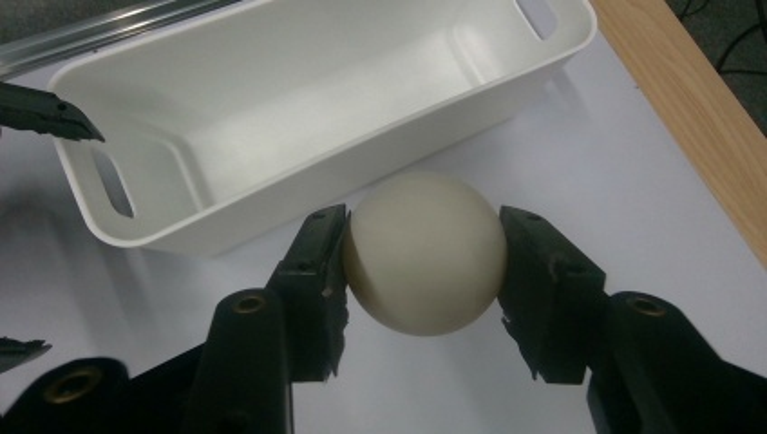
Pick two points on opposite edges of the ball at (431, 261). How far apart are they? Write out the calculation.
Real size ≈ 3.9 cm
Opposite edges: (367, 197), (482, 312)
Apparent size = √((482 - 367)² + (312 - 197)²) = 163 px
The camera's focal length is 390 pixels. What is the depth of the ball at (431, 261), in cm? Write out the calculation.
Depth = focal length · real size / apparent size = 390 · 3.9 / 163 = 9.3 cm
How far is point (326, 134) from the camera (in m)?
0.290
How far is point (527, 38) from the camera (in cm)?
26.5
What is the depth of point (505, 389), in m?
0.262
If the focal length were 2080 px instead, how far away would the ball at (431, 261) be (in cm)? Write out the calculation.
Depth = focal length · real size / apparent size = 2080 · 3.9 / 163 = 49.8 cm
